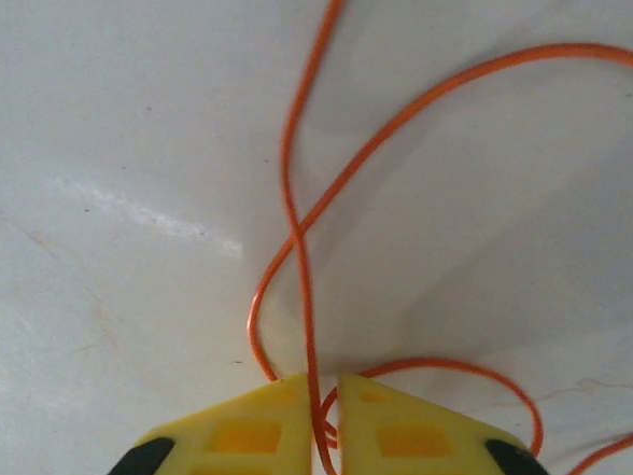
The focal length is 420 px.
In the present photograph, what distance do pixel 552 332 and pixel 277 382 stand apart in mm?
57

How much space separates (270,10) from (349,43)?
0.013 metres

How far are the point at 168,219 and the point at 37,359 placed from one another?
55mm

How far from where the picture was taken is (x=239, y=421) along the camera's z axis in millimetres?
72

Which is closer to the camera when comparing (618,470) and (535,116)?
(535,116)

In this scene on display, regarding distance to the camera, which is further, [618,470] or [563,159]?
[618,470]

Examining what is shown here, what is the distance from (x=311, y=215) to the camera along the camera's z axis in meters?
0.076

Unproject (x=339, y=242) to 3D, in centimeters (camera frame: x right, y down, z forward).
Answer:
(0.4, 0.1, 7.9)

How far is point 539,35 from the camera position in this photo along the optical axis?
0.200ft

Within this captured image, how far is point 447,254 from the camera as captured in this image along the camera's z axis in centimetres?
7.8

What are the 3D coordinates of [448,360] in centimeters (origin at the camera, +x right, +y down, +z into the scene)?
(2.8, 2.6, 9.0)

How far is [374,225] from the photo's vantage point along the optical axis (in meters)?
0.077

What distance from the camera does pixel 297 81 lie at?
0.067 meters

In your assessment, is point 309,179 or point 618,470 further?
point 618,470

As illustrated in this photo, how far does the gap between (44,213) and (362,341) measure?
0.068m

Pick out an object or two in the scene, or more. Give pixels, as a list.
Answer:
- thin orange wire (291, 198)

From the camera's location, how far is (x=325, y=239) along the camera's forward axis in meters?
0.079

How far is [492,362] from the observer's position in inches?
3.51
